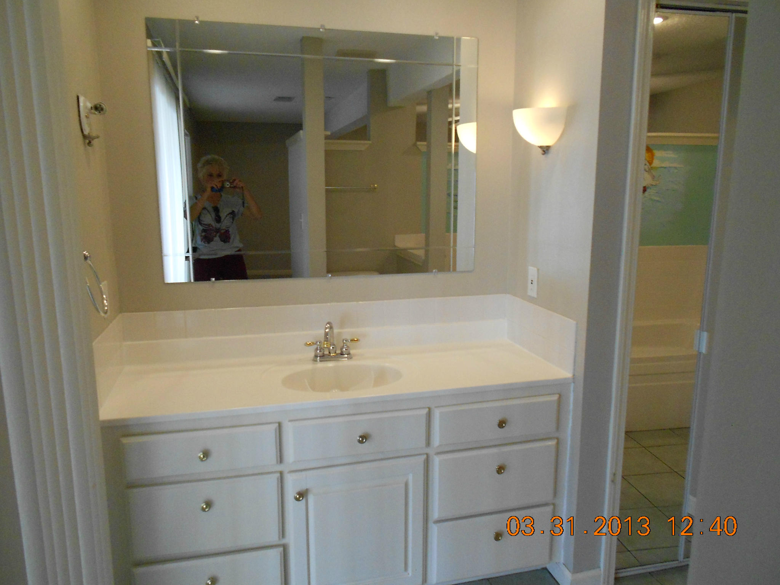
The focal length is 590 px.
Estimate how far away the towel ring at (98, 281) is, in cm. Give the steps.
Opposite edges: (88, 252), (101, 315)
True span ≈ 17.7 cm
Span in pixels = √((101 − 88)² + (315 − 252)²) = 64 px
Distance from the camera = focal length × true span / span in pixels = 590 × 17.7 / 64 = 163.2 cm
